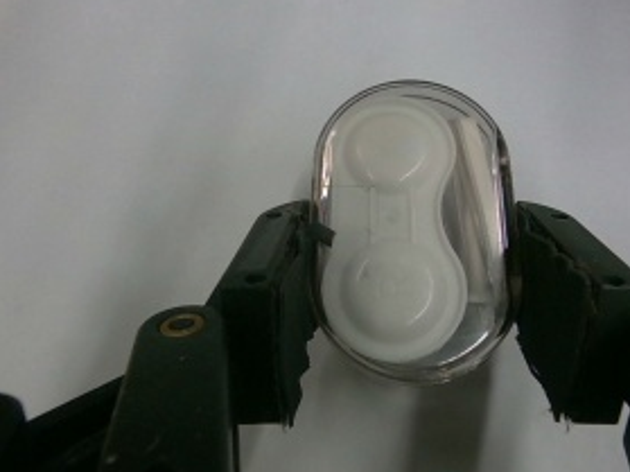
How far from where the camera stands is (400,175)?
8.4 centimetres

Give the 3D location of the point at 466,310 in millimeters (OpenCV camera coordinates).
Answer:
(25, 12, 78)

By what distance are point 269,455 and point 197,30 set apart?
5.02 inches

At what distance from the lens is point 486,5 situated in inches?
5.90

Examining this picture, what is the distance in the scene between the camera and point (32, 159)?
0.150 meters

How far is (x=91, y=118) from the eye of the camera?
153 mm

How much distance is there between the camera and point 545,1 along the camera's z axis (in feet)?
0.484

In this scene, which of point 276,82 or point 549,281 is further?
point 276,82

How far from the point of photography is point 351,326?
0.251 feet

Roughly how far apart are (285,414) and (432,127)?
0.181 feet

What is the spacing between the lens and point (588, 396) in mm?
70

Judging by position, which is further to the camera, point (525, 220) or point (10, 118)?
point (10, 118)

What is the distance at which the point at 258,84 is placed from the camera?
0.150m

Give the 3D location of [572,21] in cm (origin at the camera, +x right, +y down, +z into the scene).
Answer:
(8.0, -6.7, 14.4)

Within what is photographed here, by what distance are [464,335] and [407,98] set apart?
44mm

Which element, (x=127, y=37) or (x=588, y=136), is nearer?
(x=588, y=136)

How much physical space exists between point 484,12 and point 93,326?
0.145m

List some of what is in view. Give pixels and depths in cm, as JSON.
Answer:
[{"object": "case", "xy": [412, 231], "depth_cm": 8.1}]
